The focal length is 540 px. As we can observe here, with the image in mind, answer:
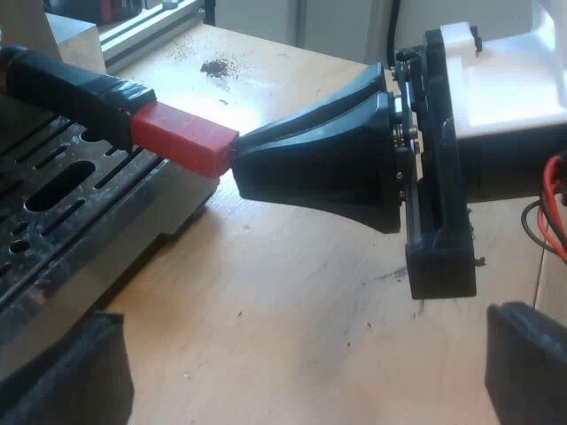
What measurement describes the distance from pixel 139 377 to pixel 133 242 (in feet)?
0.286

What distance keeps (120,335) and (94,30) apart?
46.0cm

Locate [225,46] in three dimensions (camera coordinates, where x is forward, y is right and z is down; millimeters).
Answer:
(668, -81, -222)

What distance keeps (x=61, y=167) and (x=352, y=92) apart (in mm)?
233

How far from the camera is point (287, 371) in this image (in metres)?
0.330

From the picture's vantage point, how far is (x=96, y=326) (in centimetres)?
10.8

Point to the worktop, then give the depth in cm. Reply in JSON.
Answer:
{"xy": [283, 336], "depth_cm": 34.8}

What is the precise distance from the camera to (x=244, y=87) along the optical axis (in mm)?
592

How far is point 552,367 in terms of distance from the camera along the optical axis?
0.092 m

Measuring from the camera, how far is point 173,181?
37.4cm

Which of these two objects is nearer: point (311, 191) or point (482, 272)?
point (311, 191)

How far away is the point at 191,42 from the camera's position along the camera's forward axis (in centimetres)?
66.9

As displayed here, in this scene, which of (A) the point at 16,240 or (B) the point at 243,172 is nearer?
(B) the point at 243,172

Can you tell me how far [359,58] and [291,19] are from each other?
0.192 meters

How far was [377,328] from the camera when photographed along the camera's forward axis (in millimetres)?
358

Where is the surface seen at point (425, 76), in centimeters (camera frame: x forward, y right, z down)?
(20.8, 5.2, -5.8)

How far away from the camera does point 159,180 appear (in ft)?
1.216

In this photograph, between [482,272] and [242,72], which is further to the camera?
[242,72]
